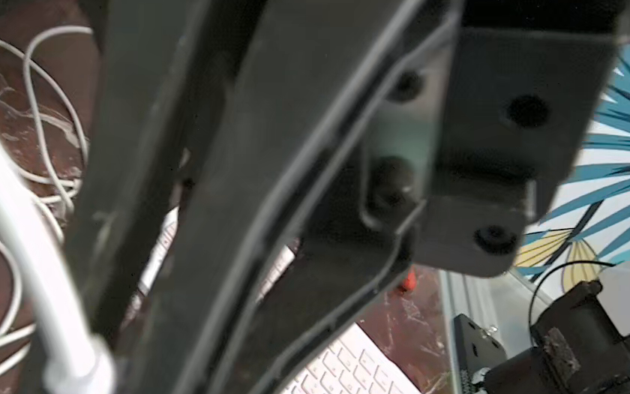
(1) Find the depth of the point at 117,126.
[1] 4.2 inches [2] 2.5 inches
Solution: [2]
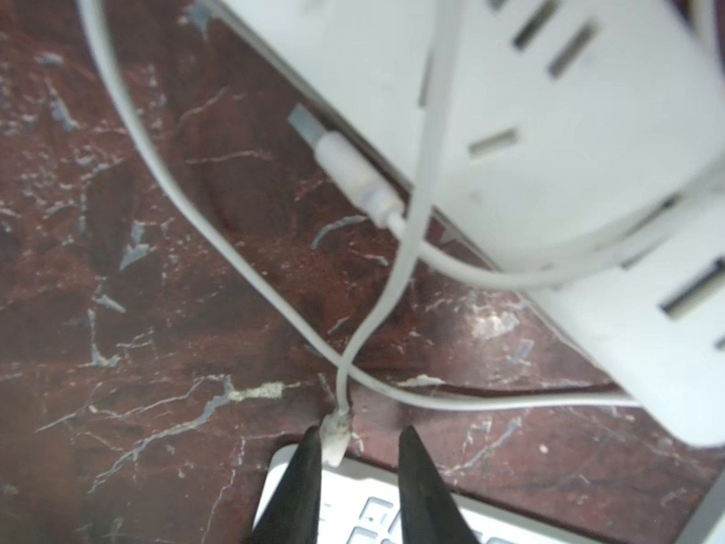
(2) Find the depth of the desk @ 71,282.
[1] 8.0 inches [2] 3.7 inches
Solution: [2]
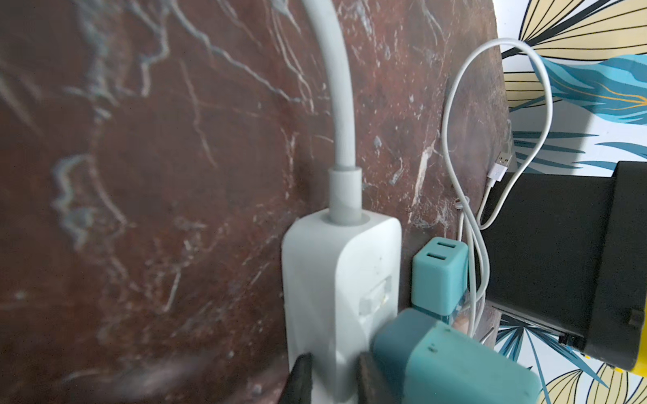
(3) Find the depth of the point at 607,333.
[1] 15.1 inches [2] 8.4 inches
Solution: [2]
